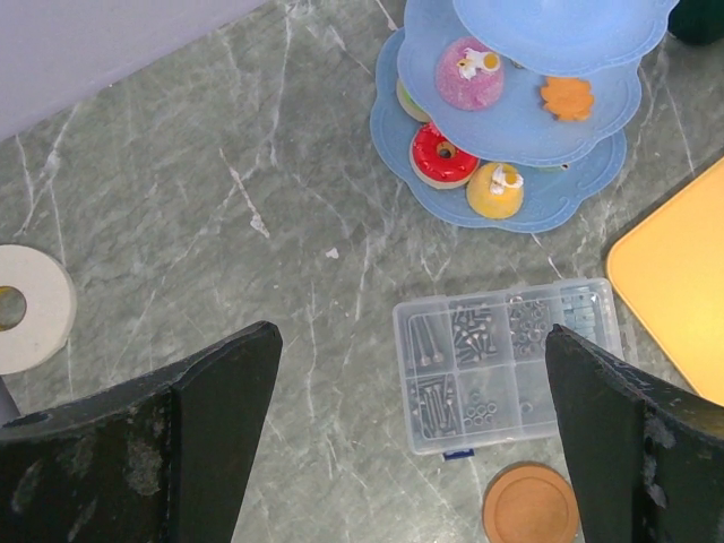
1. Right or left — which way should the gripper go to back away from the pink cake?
left
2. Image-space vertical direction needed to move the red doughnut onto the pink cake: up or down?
up
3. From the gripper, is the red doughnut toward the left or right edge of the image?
right
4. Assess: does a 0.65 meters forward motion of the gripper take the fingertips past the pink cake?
yes
